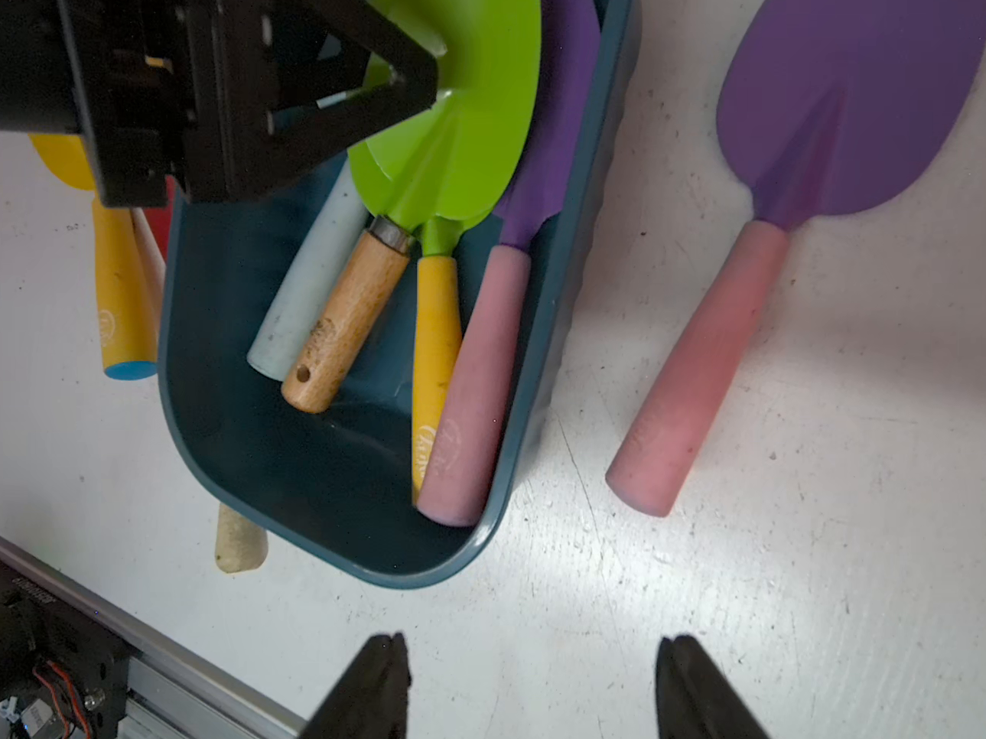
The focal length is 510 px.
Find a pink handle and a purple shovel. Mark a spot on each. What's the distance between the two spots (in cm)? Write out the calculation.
Pink handle: at (650, 468), depth ≈ 17.7 cm
Purple shovel: at (849, 83), depth ≈ 17.6 cm
Gap in the image plane ≈ 14.1 cm
Depth gap = 17.7 - 17.6 = 0.1 cm
Straight-line distance = sqrt(gap in the image plane^2 + depth gap^2) = sqrt(14.1^2 + 0.1^2) = 14.1 cm
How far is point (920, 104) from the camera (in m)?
0.17
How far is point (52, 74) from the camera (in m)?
0.13
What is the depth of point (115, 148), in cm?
12.6
